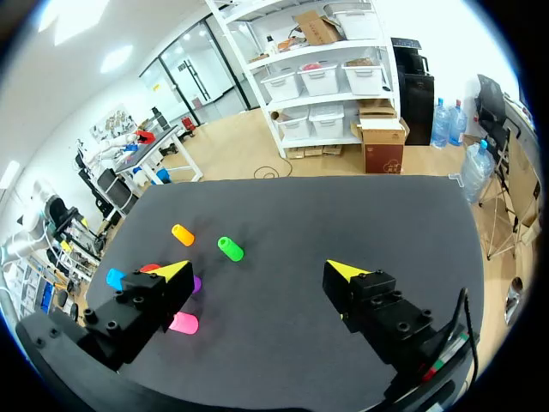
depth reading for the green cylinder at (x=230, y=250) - 0.31 m
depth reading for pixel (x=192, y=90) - 3.44 m
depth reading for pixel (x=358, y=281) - 0.07 m
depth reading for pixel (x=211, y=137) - 3.05 m
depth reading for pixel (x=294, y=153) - 1.75 m
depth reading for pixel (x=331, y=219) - 0.32 m
